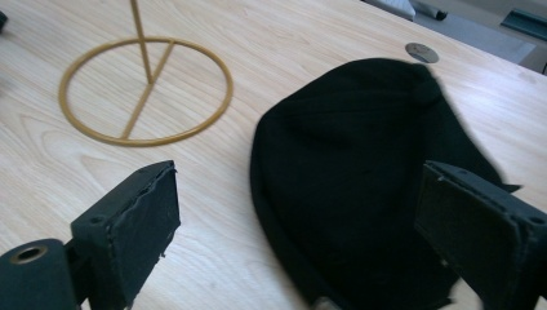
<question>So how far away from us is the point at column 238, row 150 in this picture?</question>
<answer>0.246 m.</answer>
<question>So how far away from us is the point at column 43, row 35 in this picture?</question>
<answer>0.302 m.</answer>
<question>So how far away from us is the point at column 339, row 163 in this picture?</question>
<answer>0.189 m.</answer>
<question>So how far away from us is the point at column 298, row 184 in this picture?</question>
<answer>0.196 m.</answer>
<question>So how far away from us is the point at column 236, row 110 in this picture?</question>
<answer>0.276 m.</answer>
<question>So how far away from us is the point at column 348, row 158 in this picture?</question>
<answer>0.187 m.</answer>
